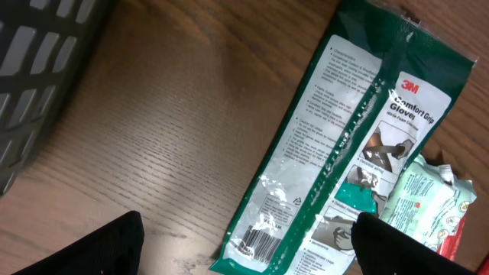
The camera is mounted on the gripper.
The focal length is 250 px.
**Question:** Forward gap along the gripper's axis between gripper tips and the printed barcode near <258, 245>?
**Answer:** Roughly 10.7 centimeters.

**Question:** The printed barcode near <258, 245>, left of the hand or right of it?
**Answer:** It's right for the printed barcode near <258, 245>.

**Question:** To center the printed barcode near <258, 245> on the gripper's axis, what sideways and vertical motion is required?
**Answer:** You'd move 1.3 centimeters to the right and 13.6 centimeters down.

